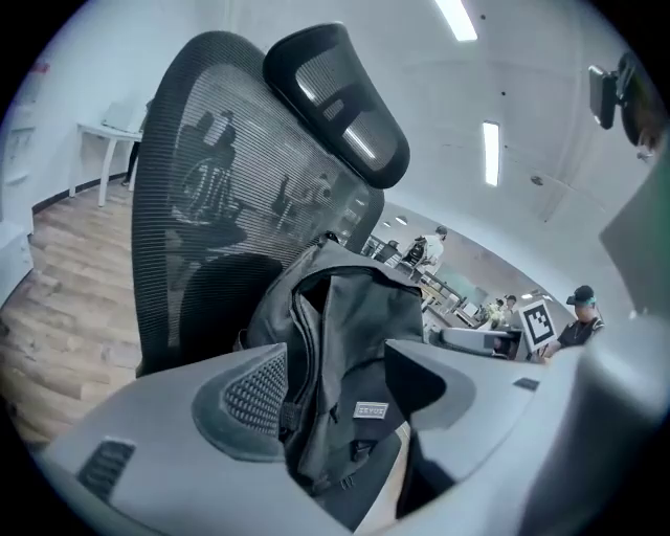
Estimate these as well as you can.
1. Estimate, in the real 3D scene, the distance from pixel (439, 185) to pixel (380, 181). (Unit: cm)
Around 412.9 centimeters, point to point.
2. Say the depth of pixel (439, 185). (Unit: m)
Maybe 3.223 meters.
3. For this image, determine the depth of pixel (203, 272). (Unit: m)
Pixel (203, 272) sits about 0.185 meters away.
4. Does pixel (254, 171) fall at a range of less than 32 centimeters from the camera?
yes
